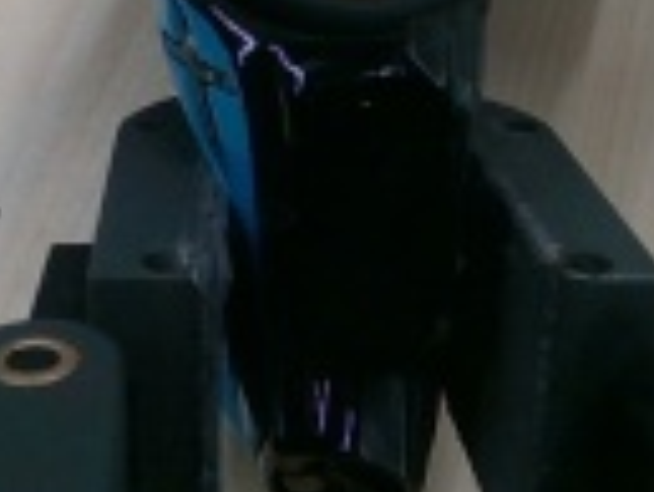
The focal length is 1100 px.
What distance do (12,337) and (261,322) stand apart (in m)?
0.022

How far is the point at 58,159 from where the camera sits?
15.2 centimetres

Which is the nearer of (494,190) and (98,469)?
(98,469)

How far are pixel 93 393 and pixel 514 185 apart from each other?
36 mm

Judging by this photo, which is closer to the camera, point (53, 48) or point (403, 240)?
point (403, 240)

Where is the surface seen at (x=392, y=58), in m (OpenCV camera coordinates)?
(0.004, -0.013, 0.077)

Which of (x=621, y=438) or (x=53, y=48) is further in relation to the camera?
(x=53, y=48)

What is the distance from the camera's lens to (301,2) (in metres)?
0.074

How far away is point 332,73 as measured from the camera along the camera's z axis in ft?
0.251

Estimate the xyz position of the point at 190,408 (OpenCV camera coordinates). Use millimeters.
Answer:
(-9, 11, 75)

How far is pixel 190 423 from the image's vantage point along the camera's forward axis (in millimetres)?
76

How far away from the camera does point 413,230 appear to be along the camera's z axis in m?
0.085

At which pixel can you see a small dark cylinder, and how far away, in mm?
(321, 169), 81 mm

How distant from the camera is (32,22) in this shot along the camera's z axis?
16.7 cm

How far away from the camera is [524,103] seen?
161 millimetres

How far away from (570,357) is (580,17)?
0.349 ft

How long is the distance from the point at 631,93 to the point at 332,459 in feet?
0.301

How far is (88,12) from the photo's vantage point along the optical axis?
16.8 cm
